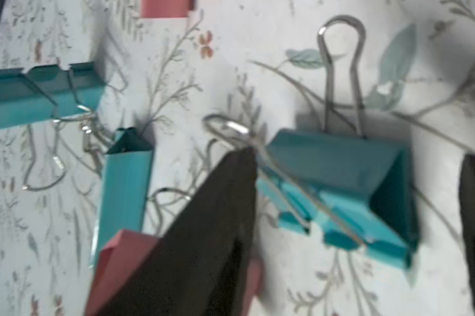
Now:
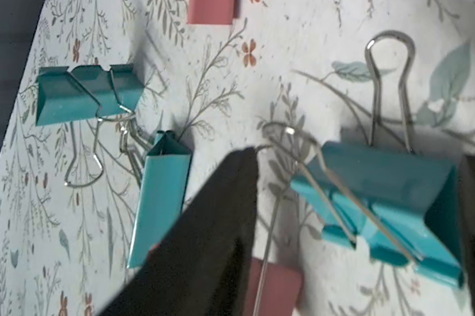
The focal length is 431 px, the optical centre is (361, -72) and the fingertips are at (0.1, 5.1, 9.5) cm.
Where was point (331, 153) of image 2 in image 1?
[287, 142]
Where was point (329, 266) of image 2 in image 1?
[287, 253]
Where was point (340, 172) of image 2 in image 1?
[288, 160]
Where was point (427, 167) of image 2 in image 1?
[377, 151]
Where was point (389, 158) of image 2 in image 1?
[341, 144]
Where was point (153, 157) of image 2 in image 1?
[113, 155]
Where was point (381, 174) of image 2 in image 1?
[335, 160]
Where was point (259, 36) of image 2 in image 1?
[215, 27]
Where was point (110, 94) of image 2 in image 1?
[68, 94]
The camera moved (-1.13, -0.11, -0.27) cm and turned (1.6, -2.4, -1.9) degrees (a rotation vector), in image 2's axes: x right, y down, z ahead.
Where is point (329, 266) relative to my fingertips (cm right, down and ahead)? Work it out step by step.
In image 1: (287, 253)
Lens distortion: small
Without the rotation = (287, 253) rotated by (-1.6, 2.4, 1.9) degrees = (293, 268)
Disparity in x = 293 − 329 = -36 px
Pixels from centre = 293 − 361 = -68 px
Depth = (focal length × move right − pixels from centre × move ahead) ÷ disparity = (431 × (-1.13) − (-68) × (-0.27)) ÷ (-36) = (-487.03 − 18.36) ÷ (-36) = -505.39 ÷ (-36) = 14.0 cm
Right of the camera ≈ -1.0 cm
Down from the camera ≈ 10.3 cm
Offset = (right, down, depth) − fingertips = (-1.0, 10.3, 14.0) − (0.1, 5.1, 9.5) = (-1.1, 5.2, 4.5) cm
Between the fingers? no
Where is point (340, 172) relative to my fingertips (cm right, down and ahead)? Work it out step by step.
In image 1: (288, 160)
Lens distortion: small
Without the rotation = (288, 160) rotated by (-1.6, 2.4, 1.9) degrees = (298, 172)
Disparity in x = 298 − 340 = -42 px
Pixels from centre = 298 − 361 = -63 px
Depth = (focal length × move right − pixels from centre × move ahead) ÷ disparity = (431 × (-1.13) − (-63) × (-0.27)) ÷ (-42) = (-487.03 − 17.01) ÷ (-42) = -504.04 ÷ (-42) = 12.0 cm
Right of the camera ≈ -0.6 cm
Down from the camera ≈ 6.4 cm
Offset = (right, down, depth) − fingertips = (-0.6, 6.4, 12.0) − (0.1, 5.1, 9.5) = (-0.7, 1.3, 2.5) cm
Between the fingers? no
